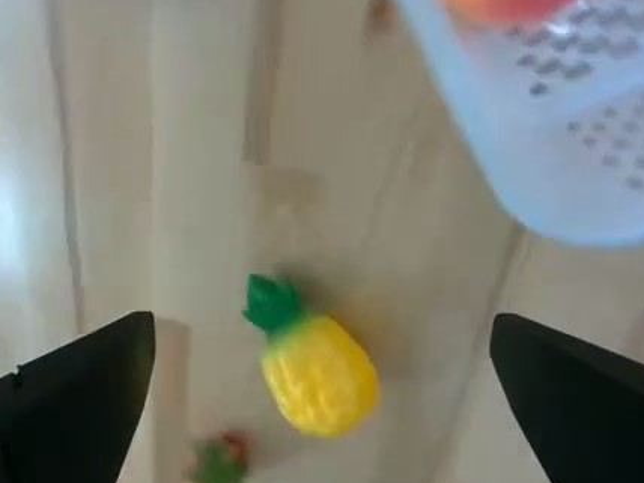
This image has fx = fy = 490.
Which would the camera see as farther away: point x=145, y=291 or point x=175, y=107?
Point x=145, y=291 is more distant.

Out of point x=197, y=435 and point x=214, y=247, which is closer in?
The nearer one is point x=214, y=247.

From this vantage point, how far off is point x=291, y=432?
I'd estimate 28.3 centimeters.

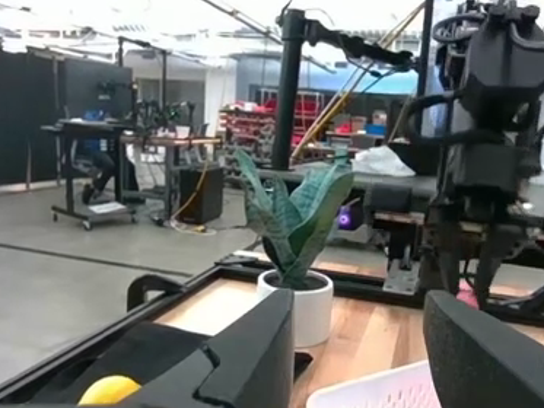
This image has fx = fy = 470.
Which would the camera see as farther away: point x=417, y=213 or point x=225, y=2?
Point x=225, y=2 is more distant.

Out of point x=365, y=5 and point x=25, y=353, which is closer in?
The nearer one is point x=25, y=353.

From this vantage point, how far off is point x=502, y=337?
I'd estimate 7.4 centimeters.

